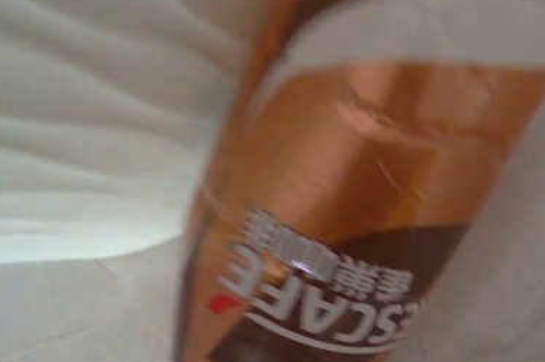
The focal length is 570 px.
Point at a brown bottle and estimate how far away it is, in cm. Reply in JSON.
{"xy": [347, 230], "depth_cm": 10.3}
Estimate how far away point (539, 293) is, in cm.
14.1
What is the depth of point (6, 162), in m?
0.10
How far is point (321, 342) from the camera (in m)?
0.11
